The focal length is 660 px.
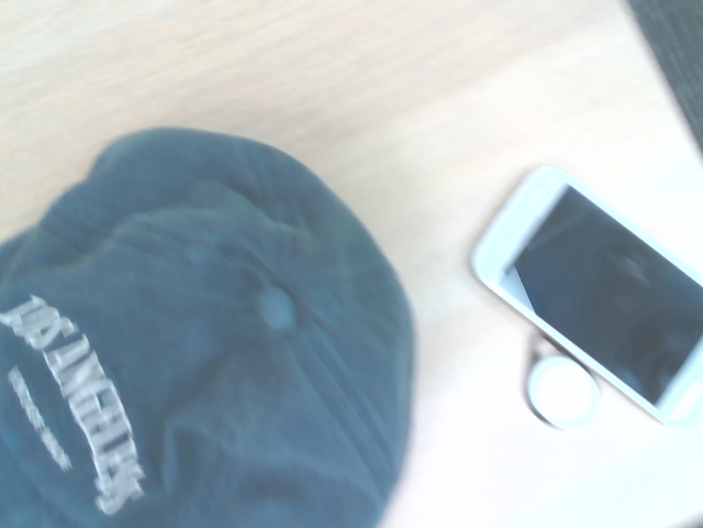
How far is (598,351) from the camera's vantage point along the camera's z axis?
320mm

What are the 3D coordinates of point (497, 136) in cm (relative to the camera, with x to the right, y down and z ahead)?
(7.1, -6.0, 33.1)

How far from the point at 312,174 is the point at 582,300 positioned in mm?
144

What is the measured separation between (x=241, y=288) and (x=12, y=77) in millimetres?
176

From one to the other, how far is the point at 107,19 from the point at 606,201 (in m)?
0.26

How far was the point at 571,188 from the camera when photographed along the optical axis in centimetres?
32.1

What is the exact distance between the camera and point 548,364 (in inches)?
12.78

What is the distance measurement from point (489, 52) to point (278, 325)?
0.582ft

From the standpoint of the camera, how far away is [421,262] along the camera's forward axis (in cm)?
32.9

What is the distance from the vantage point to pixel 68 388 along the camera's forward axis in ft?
0.91

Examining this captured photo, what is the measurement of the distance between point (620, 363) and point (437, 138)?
13.9 cm

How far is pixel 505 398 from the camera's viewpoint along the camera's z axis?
0.33 meters

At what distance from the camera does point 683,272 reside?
320 mm

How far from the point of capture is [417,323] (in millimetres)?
327

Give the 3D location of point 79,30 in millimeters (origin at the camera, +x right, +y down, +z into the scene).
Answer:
(-136, -113, 334)

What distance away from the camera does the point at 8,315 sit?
10.93 inches

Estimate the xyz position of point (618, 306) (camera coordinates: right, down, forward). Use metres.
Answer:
(0.127, 0.023, 0.319)

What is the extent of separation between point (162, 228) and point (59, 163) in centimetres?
10.2
